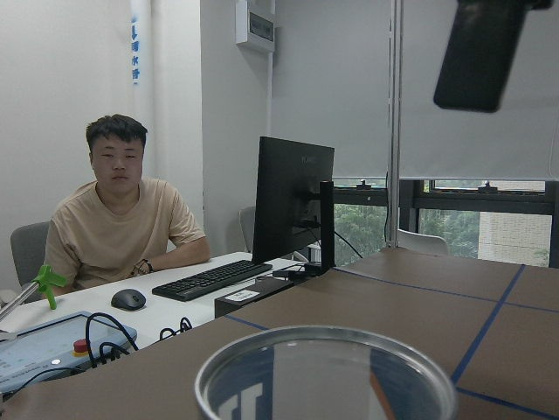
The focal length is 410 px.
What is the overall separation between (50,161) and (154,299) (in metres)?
1.576

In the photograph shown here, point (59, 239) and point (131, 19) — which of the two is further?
point (131, 19)

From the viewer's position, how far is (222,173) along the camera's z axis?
8.197 ft

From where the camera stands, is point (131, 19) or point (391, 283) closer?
point (391, 283)

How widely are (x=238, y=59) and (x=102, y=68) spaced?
0.836m

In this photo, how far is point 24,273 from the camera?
1677mm

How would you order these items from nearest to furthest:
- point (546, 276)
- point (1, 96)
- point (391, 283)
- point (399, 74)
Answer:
point (391, 283) → point (546, 276) → point (399, 74) → point (1, 96)

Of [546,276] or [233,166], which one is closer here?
[546,276]

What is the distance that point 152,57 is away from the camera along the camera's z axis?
2.441 meters

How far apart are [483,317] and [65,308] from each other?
3.303 feet

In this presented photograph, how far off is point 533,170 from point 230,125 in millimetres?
1713

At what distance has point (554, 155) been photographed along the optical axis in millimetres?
2032

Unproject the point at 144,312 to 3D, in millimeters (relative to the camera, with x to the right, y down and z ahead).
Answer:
(-351, 262, 1053)

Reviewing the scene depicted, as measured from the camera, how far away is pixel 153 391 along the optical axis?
497mm

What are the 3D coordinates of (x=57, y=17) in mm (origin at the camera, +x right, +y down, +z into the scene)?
(-1260, -1097, 2286)

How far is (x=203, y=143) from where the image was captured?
2372mm

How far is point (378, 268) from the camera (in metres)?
1.095

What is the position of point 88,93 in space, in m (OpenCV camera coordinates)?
(-1.151, -0.714, 2.442)

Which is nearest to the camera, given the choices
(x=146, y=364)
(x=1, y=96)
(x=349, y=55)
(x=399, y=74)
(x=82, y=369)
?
(x=146, y=364)

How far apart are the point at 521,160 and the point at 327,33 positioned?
1424 mm

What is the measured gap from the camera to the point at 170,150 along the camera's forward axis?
2.494 meters

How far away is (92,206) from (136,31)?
4.814 ft

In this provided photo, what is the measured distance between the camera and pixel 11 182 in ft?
7.064
